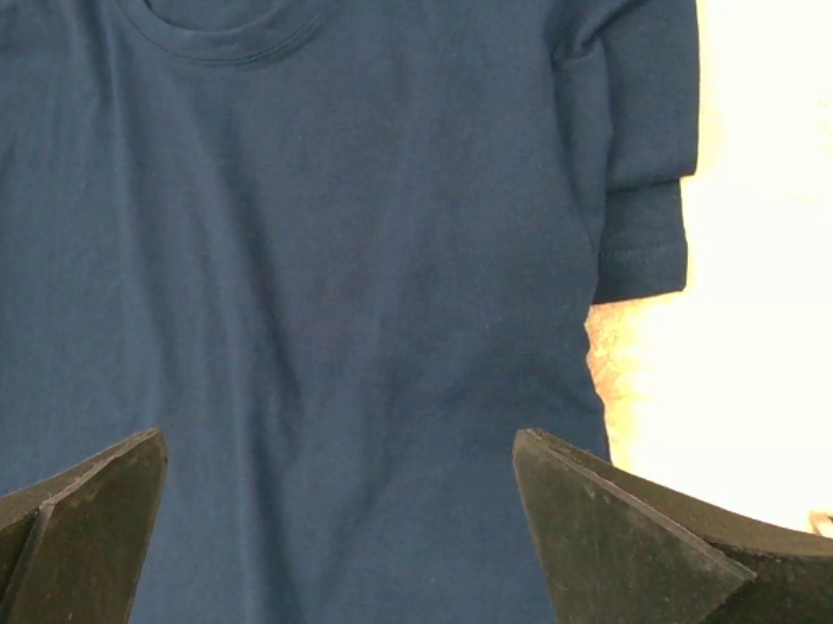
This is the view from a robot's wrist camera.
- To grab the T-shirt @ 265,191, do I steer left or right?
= left
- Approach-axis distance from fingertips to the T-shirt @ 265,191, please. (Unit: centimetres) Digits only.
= 19.3
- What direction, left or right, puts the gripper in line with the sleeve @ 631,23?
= right
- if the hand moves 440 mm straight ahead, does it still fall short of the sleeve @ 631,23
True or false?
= False
